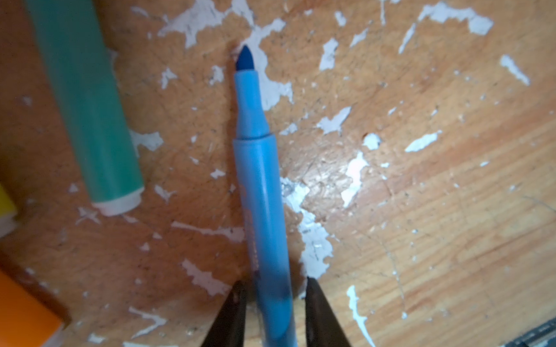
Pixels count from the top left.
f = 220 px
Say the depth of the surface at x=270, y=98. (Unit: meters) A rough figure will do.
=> 0.08 meters.
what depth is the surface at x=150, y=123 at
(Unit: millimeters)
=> 73 millimeters.
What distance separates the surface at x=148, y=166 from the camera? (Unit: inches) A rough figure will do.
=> 3 inches.
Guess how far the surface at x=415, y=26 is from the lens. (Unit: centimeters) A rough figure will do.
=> 8 centimeters.
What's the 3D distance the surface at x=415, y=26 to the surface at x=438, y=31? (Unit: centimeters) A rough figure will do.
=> 1 centimeter.
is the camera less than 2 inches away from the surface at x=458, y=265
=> No.
